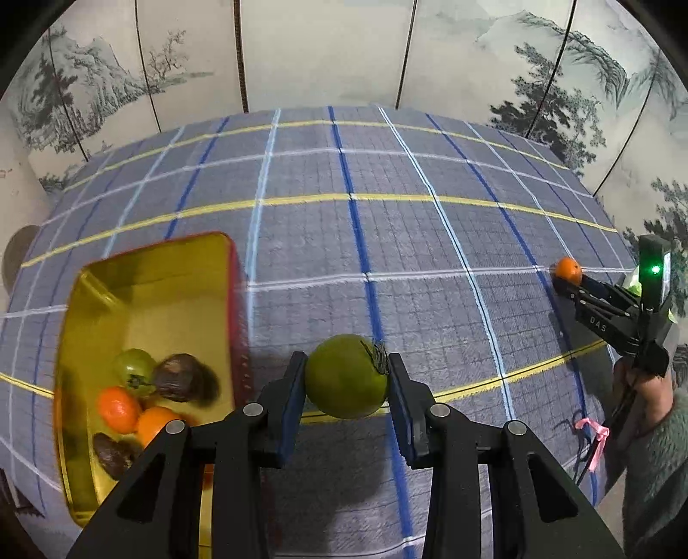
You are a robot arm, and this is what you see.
1. Which sits further from the lens, the green fruit at (x=346, y=376) or the tin at (x=151, y=267)?
the tin
2. Depth estimate for the spot at (x=233, y=172), please. Use mm. Roughly is fine.
approximately 300 mm
3. Is the distance from the camera to the spot at (x=242, y=173) smaller than the distance from the camera to the spot at (x=336, y=121)? Return a boolean.
true
4. The spot at (x=370, y=256) — depth? Use mm. Roughly is fine.
approximately 239 mm
